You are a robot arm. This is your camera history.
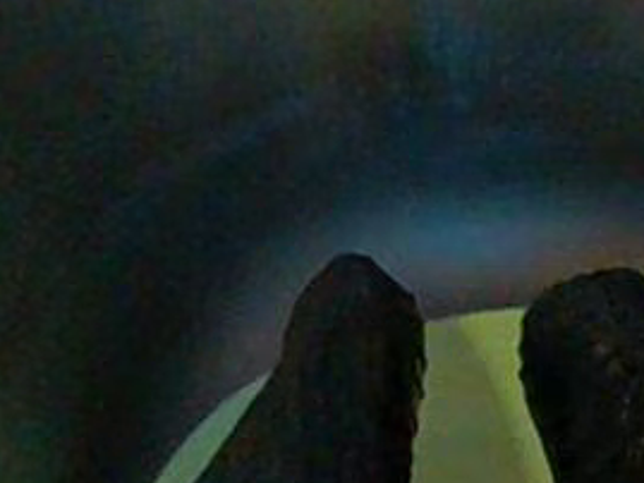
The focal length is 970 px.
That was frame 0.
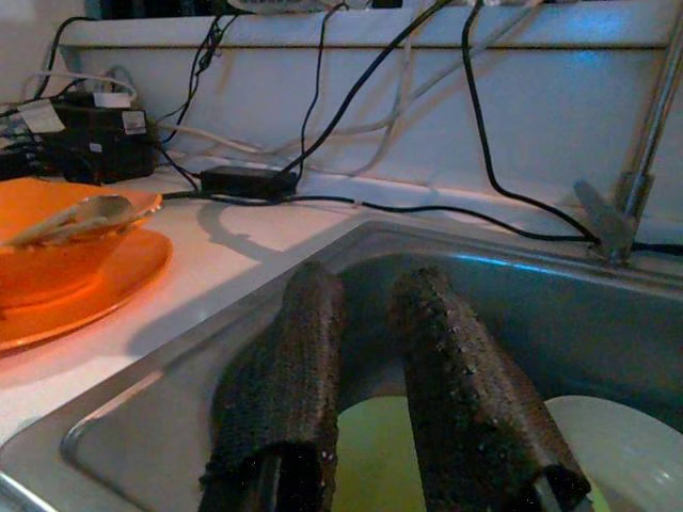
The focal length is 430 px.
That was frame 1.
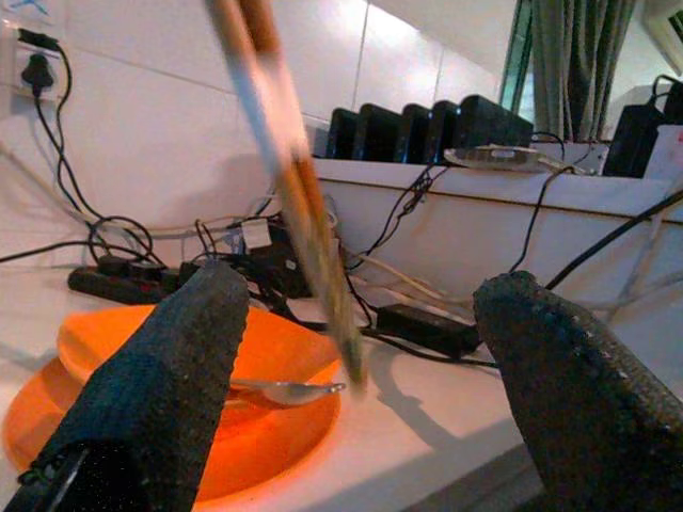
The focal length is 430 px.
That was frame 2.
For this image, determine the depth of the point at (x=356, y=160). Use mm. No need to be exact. 775 mm or so.
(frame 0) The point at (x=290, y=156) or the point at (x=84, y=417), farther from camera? Looks like the point at (x=290, y=156).
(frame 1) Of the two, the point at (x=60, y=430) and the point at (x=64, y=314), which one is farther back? The point at (x=64, y=314) lies farther out.
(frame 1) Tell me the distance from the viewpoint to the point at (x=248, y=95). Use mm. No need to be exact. Roughly 591 mm.
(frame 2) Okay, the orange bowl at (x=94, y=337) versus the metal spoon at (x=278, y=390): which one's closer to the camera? That would be the metal spoon.
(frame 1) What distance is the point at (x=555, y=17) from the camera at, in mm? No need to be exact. It's roughly 396 mm from the lens.
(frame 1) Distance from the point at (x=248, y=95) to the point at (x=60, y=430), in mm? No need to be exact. They're about 493 mm apart.
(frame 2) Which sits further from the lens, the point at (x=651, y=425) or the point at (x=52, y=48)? The point at (x=52, y=48), it's more distant.
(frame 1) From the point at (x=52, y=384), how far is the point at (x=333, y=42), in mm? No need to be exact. approx 441 mm
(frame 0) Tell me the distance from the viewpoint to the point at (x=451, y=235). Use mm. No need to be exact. The camera is 330 mm from the point at (x=451, y=235).
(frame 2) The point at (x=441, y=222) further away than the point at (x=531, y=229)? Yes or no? yes
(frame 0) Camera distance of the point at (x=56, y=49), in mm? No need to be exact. The depth is 239 mm.
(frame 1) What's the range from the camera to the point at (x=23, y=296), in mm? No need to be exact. Roughly 276 mm from the viewpoint.
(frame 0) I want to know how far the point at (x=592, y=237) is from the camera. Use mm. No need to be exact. Roughly 324 mm from the viewpoint.
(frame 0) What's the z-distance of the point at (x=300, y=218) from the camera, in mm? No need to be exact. Estimated at 318 mm.
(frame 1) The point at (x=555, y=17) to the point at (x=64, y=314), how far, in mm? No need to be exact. 477 mm or so.
